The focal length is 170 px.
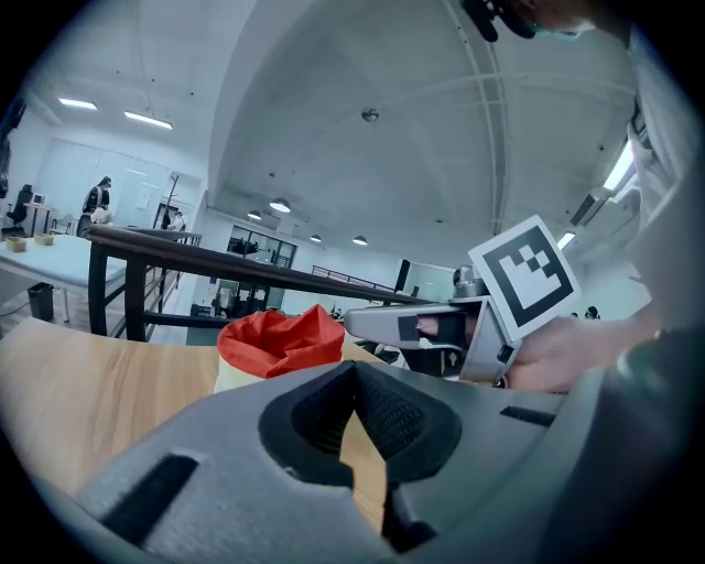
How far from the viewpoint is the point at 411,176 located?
3064 mm

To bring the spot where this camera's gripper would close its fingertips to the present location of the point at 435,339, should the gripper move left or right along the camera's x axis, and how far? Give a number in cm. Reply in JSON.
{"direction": "right", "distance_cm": 5.5}

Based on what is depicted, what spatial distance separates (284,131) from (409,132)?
2.24 m

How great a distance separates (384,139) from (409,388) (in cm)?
333.8

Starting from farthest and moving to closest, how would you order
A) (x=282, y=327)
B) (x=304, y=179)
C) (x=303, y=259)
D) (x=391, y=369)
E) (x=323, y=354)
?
(x=303, y=259) > (x=304, y=179) > (x=282, y=327) > (x=323, y=354) > (x=391, y=369)

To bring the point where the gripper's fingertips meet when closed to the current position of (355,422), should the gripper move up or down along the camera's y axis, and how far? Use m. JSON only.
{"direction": "down", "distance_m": 0.279}

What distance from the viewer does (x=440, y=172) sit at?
2678 millimetres

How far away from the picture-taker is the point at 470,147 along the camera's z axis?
1846mm

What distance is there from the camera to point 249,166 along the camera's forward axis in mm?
3472

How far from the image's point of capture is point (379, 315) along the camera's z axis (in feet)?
0.43

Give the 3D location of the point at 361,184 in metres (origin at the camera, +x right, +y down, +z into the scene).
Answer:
(0.241, -2.333, 3.784)

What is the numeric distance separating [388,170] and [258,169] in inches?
130.59

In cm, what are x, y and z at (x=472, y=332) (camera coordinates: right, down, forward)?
(8.2, 3.7, 9.7)

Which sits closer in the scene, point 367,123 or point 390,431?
point 390,431

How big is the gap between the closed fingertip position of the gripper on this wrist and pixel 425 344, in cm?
4.8

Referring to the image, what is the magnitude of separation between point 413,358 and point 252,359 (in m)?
0.15

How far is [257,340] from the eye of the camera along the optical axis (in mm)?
242

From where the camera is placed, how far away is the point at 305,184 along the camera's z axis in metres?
4.16

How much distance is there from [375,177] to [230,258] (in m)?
3.80

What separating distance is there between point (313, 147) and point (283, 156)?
851mm

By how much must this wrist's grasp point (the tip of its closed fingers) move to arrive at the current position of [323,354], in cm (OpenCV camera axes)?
(-3.7, 2.2, 4.7)

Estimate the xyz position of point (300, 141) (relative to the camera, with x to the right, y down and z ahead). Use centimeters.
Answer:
(-101.6, -269.5, 263.7)

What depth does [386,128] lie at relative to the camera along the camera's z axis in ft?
6.82

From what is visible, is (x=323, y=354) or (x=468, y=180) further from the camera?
(x=468, y=180)

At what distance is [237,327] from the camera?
0.21m

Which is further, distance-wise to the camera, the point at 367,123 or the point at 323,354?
the point at 367,123

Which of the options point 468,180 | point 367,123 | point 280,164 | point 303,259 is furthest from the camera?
point 303,259
